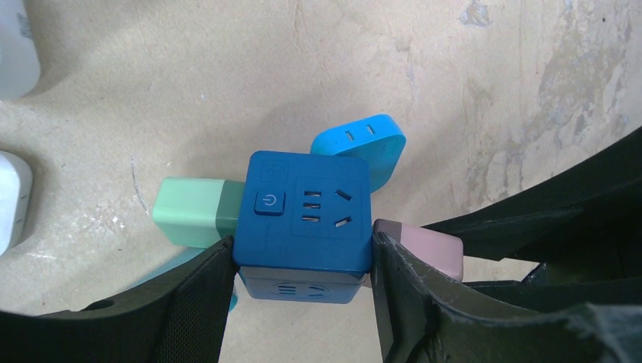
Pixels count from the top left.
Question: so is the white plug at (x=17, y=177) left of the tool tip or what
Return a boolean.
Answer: true

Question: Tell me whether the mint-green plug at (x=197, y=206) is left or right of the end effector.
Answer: left

